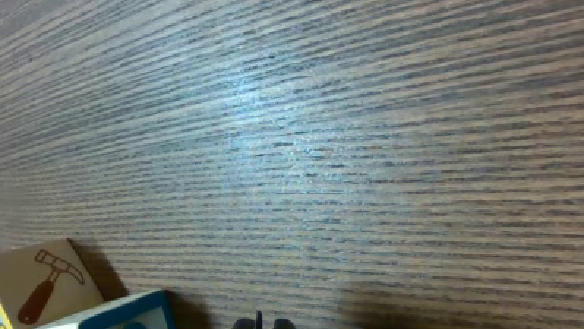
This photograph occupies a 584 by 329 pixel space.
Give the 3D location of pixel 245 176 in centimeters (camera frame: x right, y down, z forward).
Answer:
(-1.2, 0.3, 11.6)

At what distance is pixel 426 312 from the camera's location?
95 millimetres

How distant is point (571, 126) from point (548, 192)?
0.45 inches

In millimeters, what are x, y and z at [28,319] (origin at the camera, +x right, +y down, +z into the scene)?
(-75, 44, 130)

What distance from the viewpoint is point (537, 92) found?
3.22 inches

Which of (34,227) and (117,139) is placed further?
(34,227)

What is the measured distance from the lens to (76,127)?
151mm

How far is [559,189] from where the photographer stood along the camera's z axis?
8.2cm

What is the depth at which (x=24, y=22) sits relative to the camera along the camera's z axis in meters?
0.16

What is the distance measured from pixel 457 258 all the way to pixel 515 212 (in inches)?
0.53

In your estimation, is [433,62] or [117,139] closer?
[433,62]

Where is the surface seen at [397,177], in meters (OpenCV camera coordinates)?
(0.021, 0.003, 0.096)

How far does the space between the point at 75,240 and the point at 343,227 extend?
0.10m

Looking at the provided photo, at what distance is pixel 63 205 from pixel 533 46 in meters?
0.15

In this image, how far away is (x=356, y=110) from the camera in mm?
99

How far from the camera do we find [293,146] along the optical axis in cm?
10.8

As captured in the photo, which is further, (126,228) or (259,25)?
(126,228)

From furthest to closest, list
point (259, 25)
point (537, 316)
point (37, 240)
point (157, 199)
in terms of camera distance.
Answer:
point (37, 240), point (157, 199), point (259, 25), point (537, 316)

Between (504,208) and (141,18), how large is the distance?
10.4 centimetres

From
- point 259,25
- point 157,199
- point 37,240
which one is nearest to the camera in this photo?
point 259,25

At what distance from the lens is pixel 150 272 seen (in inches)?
5.43

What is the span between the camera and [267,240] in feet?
0.38
